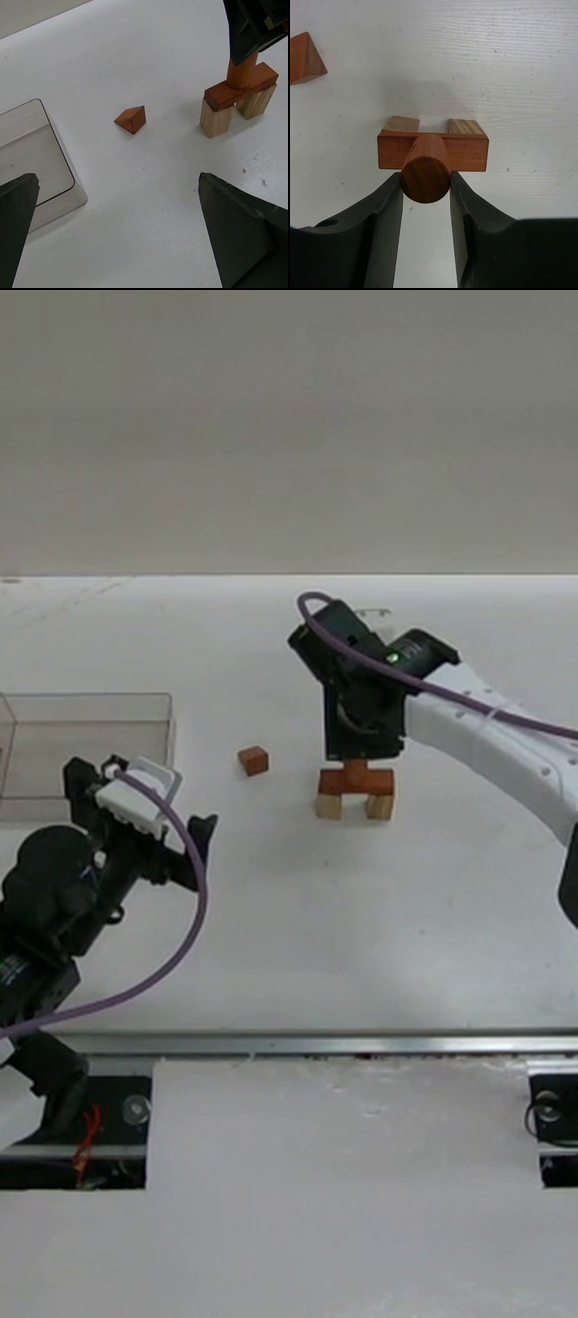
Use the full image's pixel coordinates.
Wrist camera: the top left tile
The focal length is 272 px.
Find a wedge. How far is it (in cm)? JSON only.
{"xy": [131, 120], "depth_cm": 37.9}
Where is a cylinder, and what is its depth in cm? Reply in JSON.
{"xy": [242, 71], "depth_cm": 30.4}
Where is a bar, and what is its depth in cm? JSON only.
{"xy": [240, 89], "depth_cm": 32.6}
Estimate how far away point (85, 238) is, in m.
0.340
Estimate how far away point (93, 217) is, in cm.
35.2
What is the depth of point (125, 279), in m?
0.310
